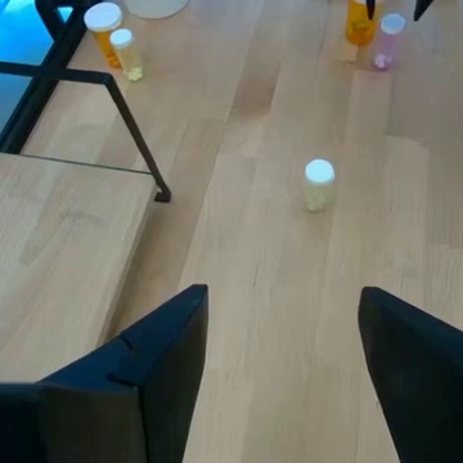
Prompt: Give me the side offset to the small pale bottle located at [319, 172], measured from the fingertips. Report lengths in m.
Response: right 0.056 m

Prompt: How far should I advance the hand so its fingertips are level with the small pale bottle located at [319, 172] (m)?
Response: 0.293 m

